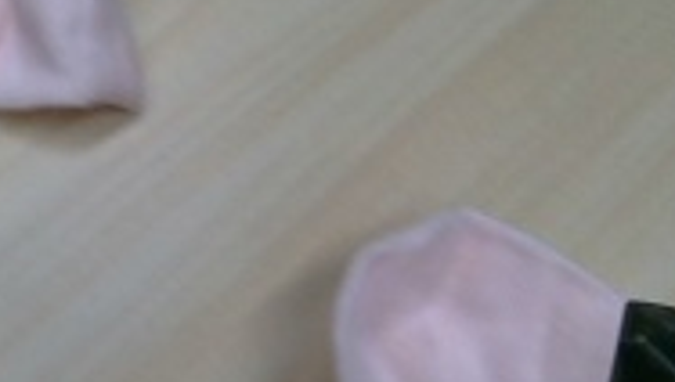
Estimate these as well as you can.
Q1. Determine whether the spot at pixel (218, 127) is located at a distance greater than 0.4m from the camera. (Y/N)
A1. N

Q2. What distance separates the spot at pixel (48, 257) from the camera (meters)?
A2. approx. 0.182m

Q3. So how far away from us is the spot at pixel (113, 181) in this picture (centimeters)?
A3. approx. 19.6cm

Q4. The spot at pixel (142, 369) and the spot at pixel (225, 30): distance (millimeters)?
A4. approx. 103mm

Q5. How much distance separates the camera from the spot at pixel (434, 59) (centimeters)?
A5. approx. 24.2cm

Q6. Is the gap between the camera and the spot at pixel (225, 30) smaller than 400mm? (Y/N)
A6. Y

